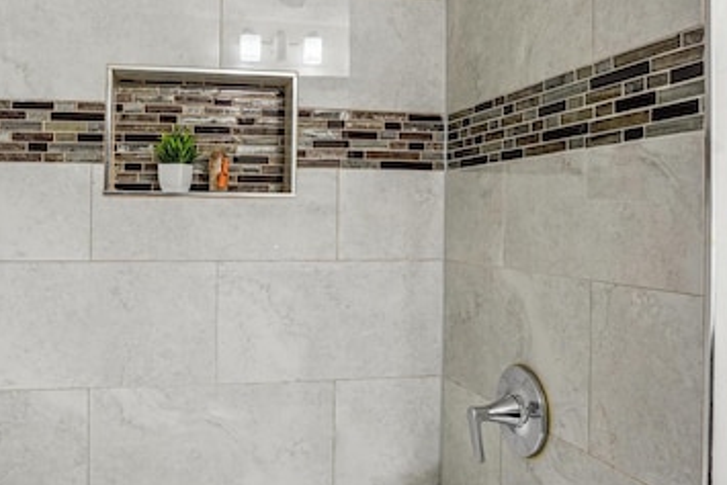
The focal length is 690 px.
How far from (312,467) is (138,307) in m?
0.60

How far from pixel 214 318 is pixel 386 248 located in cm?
48

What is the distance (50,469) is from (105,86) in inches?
36.8

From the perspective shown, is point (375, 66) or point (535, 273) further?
point (375, 66)

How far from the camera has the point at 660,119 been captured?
1091 mm

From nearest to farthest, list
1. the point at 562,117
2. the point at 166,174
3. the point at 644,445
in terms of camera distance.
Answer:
the point at 644,445
the point at 562,117
the point at 166,174

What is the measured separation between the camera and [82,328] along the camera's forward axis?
5.18 feet

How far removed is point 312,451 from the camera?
1.75m

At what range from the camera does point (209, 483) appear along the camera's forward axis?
5.48ft

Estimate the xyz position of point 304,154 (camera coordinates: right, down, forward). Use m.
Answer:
(-0.16, -0.22, 1.74)

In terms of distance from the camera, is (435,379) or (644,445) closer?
(644,445)

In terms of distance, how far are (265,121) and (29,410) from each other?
3.05 feet

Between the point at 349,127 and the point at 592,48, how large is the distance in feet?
2.21

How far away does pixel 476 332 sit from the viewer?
1679mm

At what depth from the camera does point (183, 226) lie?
165 cm

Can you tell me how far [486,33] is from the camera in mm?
1652

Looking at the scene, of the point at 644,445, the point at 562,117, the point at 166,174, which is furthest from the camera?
the point at 166,174

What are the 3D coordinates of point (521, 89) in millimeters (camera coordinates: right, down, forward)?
(321, -320, 1500)

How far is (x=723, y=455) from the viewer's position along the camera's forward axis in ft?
3.18

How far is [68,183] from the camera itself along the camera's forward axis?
1568 mm

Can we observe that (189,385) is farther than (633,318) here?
Yes

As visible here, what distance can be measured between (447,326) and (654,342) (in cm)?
77

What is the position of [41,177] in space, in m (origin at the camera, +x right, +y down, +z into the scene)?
(-0.77, -0.16, 1.55)
